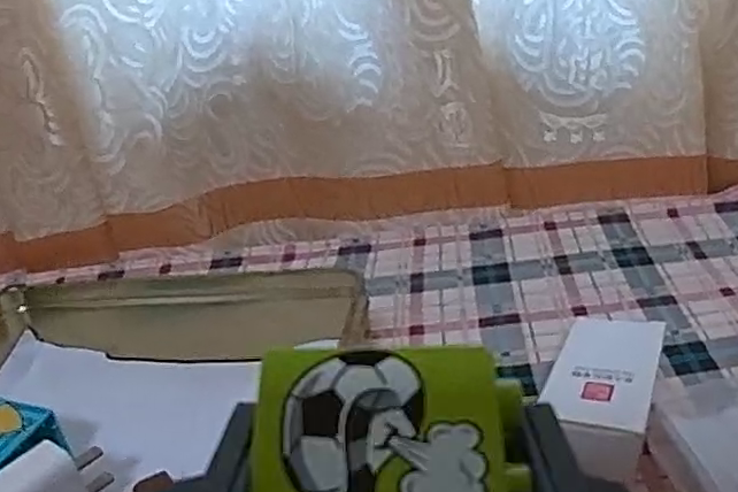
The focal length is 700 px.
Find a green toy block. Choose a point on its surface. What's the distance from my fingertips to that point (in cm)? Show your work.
Where the fingertips would meet: at (390, 428), depth ≈ 13.1 cm
Green toy block: at (376, 452), depth ≈ 10.1 cm
Ahead = object depth - fingertip depth = 10.1 - 13.1 = -3.0 cm
Right of the fingertips ≈ -0.2 cm
Down from the fingertips ≈ -0.4 cm
Distance = √(ahead² + right² + down²) = √((-3.0)² + (-0.2)² + (-0.4)²) = 3.0 cm
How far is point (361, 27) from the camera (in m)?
0.424
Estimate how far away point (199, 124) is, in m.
0.468
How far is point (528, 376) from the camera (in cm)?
30.4
